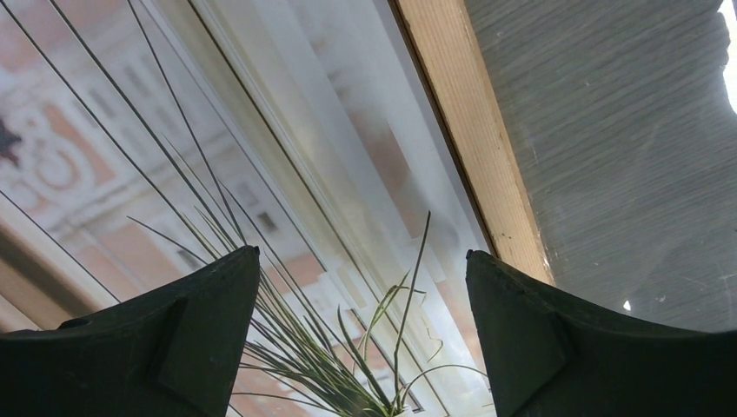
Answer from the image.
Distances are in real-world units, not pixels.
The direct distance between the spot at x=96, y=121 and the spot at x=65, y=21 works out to 3.3 centimeters.
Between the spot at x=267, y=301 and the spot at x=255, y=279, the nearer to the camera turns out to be the spot at x=255, y=279.
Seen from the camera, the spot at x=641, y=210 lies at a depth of 16.0 centimeters.
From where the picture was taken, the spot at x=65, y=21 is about 12.1 centimeters away.
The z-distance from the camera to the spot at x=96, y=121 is 13.6 centimeters.
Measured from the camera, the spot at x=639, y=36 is 12.7 centimeters away.
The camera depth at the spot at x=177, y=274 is 17.1 centimeters.
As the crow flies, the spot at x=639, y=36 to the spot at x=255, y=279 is 16.1 centimeters.
